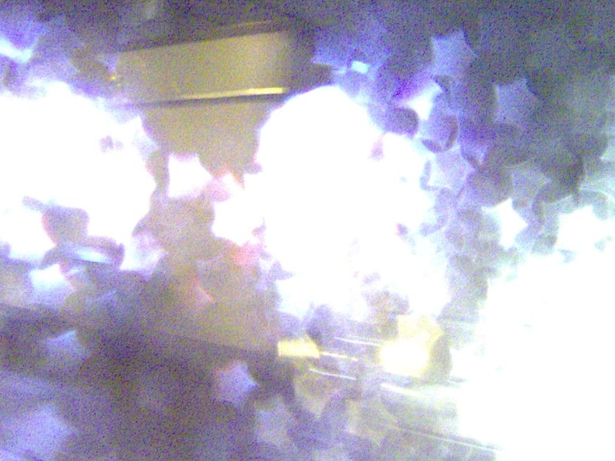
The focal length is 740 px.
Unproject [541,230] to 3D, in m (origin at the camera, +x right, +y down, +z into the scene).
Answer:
(5.50, -0.01, 17.43)

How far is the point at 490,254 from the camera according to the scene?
15.3 meters

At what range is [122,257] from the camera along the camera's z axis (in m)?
9.78

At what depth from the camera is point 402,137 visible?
12158 mm

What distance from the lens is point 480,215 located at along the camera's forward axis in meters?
14.8

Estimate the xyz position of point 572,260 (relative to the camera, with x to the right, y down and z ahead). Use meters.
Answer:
(6.92, 0.75, 19.25)

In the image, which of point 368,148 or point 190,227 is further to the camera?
point 368,148

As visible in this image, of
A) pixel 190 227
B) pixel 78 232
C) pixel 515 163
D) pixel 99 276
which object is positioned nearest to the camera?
pixel 99 276

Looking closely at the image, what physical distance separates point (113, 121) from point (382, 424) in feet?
22.1

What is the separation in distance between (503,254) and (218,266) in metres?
7.93

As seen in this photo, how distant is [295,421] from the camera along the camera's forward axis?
730cm

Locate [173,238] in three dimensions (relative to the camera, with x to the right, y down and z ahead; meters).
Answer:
(-1.91, 0.12, 10.71)

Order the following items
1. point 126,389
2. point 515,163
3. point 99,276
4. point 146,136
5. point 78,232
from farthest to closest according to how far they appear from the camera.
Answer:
point 515,163 > point 78,232 > point 146,136 > point 99,276 > point 126,389

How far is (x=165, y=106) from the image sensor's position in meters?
11.1

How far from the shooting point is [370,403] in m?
8.54

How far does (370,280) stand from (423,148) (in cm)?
243

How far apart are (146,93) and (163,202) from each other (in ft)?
5.37

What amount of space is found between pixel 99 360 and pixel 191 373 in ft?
3.82

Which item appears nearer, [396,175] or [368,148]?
[368,148]

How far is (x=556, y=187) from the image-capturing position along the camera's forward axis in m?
17.7

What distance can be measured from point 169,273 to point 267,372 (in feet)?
6.70

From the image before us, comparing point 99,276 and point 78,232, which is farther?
point 78,232

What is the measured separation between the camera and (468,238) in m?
14.5
